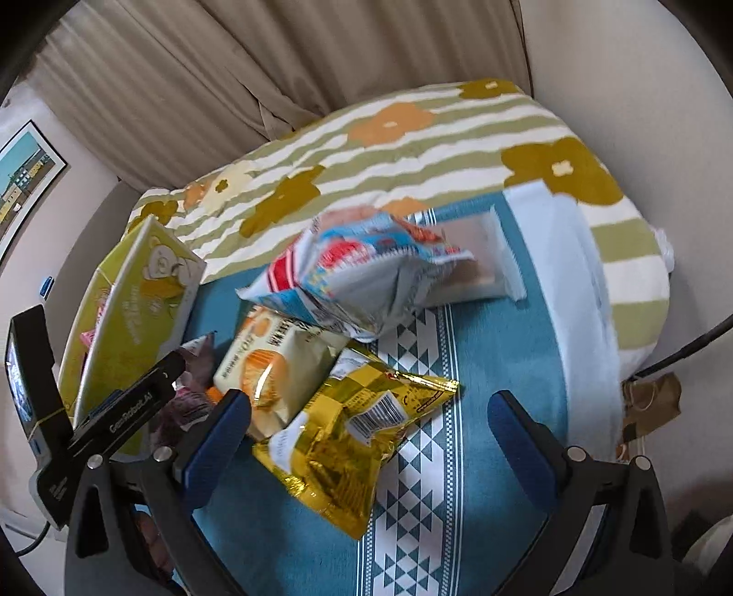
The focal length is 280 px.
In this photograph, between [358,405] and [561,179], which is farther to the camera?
[561,179]

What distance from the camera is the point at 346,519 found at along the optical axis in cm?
11.4

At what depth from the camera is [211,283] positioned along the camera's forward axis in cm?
34.7

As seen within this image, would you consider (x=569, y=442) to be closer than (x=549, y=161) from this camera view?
Yes

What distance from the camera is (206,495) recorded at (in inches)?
2.53

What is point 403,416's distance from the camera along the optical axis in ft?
0.495

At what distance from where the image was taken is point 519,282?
0.171 m

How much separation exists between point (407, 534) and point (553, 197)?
0.282m

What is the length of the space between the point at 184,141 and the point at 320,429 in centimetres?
158.6

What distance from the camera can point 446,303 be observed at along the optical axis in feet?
0.649

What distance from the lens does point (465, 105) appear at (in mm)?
636

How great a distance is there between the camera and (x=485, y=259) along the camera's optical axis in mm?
180

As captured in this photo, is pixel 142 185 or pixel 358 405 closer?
pixel 358 405

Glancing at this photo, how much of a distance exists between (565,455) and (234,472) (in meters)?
0.248

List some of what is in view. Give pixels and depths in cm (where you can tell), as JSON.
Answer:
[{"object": "striped floral bedspread", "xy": [412, 142], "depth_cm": 63.1}, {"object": "cable", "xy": [687, 349]}, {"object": "blue-red-white bag", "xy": [358, 275], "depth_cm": 12.6}, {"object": "gold snack bag", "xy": [348, 431], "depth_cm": 13.7}, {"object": "orange-and-white bag", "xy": [275, 362], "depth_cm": 17.2}, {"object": "flat pale packet", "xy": [477, 262], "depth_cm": 18.0}]

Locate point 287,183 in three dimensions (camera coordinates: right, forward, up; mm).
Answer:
(-235, 744, 384)

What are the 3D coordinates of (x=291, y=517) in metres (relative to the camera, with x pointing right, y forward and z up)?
(-0.058, 0.167, -0.156)
